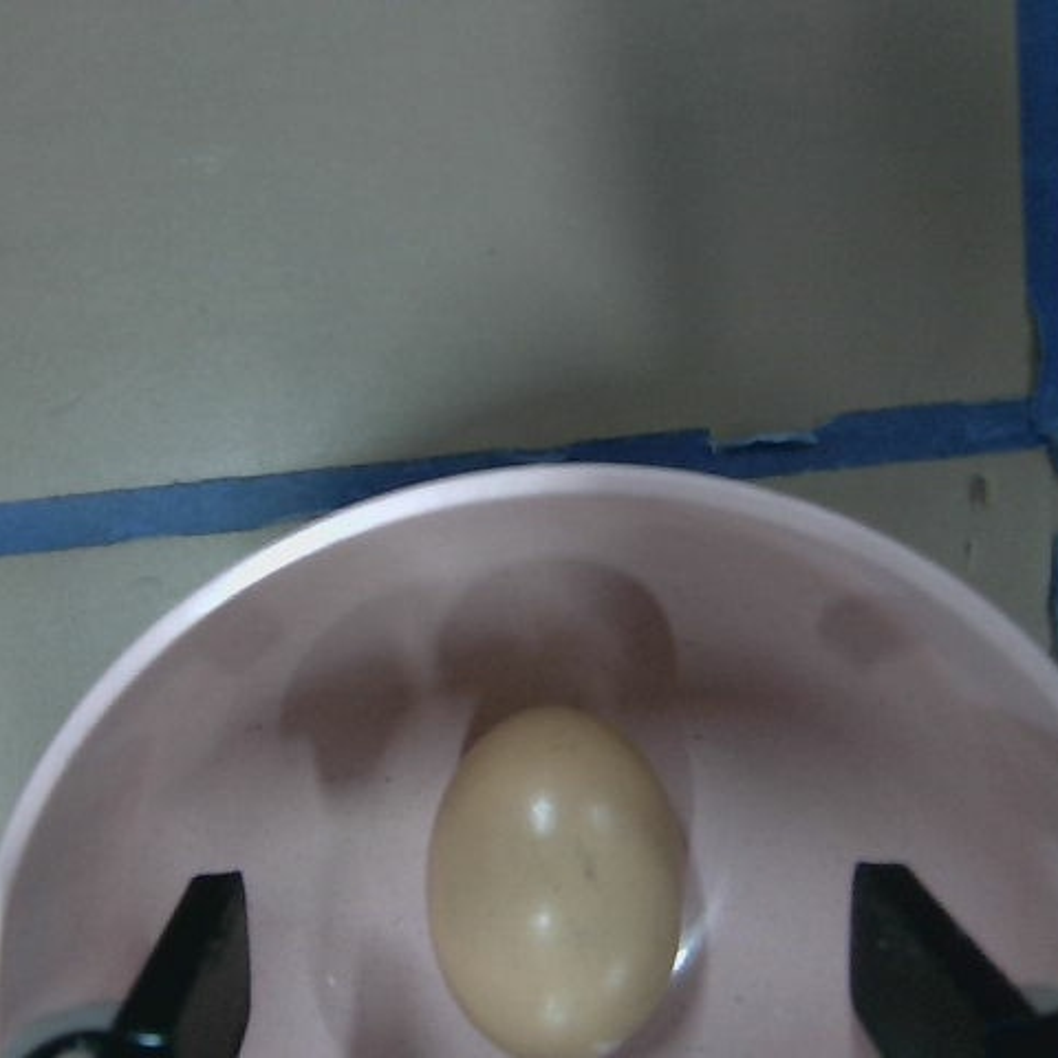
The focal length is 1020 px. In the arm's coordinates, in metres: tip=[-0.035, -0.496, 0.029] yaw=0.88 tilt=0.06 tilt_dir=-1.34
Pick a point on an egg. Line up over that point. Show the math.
Egg: pixel (556, 858)
Spot straight below the gripper: (541, 898)
Offset right in the image ≈ 0.002 m
Offset up in the image ≈ 0.007 m
Image right, in the arm's axes = (cos(yaw), sin(yaw)) = (cos(0.88), sin(0.88)) = (0.637, 0.771)
Image up, in the arm's axes = (-sin(yaw), cos(yaw)) = (-0.771, 0.637)
Move = offset right × image right + offset up × image up = 0.002 × (0.637, 0.771) + 0.007 × (-0.771, 0.637) = (-0.004, 0.006) m
Target = tip + move = (-0.035, -0.496) + (-0.004, 0.006) = (-0.039, -0.490) m
Distance to move = √((-0.004)² + 0.006²) = 0.007 m
Lined up before moving (within 0.02 m)? 0.007 < 0.02, so yes
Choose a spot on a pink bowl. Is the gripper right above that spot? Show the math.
Pink bowl: pixel (832, 704)
Spot straight below the gripper: (541, 898)
Offset right in the image ≈ 0.047 m
Offset up in the image ≈ 0.030 m
Image right, in the arm's axes = (cos(yaw), sin(yaw)) = (cos(0.88), sin(0.88)) = (0.637, 0.771)
Image up, in the arm's axes = (-sin(yaw), cos(yaw)) = (-0.771, 0.637)
Move = offset right × image right + offset up × image up = 0.047 × (0.637, 0.771) + 0.030 × (-0.771, 0.637) = (0.007, 0.055) m
Target = tip + move = (-0.035, -0.496) + (0.007, 0.055) = (-0.028, -0.441) m
Distance to move = √(0.007² + 0.055²) = 0.055 m
Lined up (within 0.02 m)? 0.055 ≥ 0.02, so no
